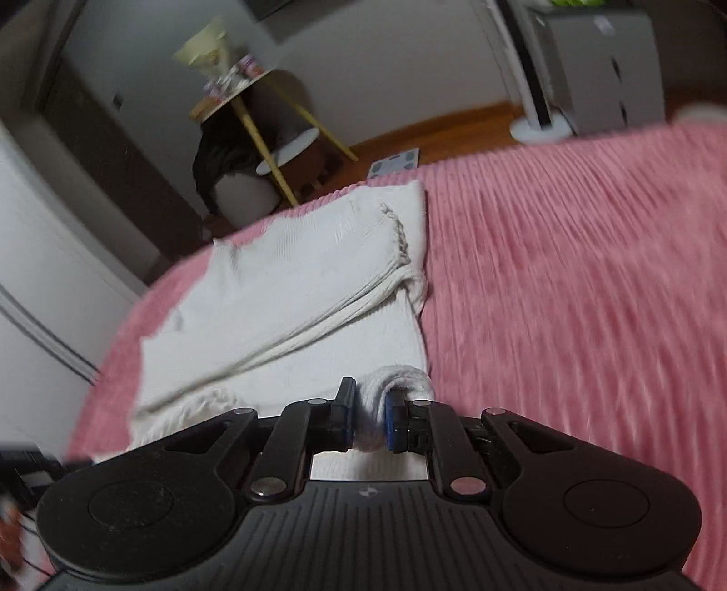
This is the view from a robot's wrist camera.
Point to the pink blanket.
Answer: x=568, y=273
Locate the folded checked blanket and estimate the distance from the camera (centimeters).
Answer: not in view
